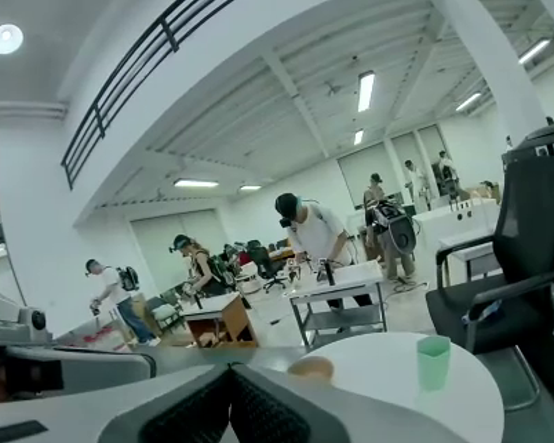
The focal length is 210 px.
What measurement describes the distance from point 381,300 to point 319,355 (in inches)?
41.19

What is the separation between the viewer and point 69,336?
161.4cm

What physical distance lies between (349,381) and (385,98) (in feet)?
16.18

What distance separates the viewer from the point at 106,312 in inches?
92.31

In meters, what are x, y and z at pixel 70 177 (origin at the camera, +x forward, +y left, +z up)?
(2.579, 3.522, 0.970)

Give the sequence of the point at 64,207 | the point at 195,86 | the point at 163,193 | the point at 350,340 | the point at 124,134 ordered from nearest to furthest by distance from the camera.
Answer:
the point at 350,340 < the point at 195,86 < the point at 124,134 < the point at 64,207 < the point at 163,193

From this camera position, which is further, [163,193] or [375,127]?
[375,127]

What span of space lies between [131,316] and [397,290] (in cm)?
400.7

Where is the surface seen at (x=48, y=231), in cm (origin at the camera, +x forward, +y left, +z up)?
(212.2, 360.9, 2.7)

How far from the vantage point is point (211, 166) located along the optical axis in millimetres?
3967

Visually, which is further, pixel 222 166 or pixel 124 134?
pixel 222 166

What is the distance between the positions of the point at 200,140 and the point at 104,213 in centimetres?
240.2

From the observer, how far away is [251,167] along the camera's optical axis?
5.18 metres

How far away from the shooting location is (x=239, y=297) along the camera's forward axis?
214.1 cm

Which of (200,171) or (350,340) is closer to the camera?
(350,340)

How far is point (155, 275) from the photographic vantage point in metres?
3.80

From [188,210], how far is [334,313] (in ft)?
15.56

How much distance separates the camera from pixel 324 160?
5932 mm

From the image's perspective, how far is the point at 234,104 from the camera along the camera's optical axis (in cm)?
249.6

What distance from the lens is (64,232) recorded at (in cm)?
236.1

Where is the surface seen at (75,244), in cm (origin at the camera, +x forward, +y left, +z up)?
(248.5, 338.5, -25.8)

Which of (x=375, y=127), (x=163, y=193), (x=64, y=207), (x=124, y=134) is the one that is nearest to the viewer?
(x=124, y=134)

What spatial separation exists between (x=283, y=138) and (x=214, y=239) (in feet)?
10.99
